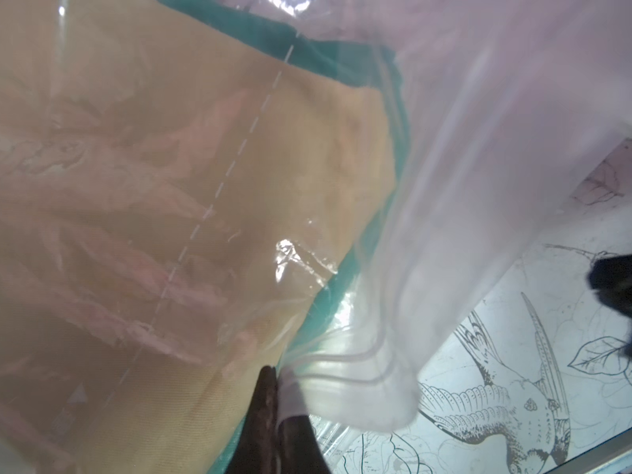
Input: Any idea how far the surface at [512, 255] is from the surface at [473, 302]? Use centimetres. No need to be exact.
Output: Roughly 4 cm.
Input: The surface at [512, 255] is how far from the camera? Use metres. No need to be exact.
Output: Roughly 0.22 m.
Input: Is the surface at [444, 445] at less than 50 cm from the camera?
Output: Yes.
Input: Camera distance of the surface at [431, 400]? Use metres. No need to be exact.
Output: Roughly 0.22 m.
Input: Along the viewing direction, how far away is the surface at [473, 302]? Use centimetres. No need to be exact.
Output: Roughly 22 cm.
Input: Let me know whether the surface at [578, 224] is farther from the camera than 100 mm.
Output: Yes.
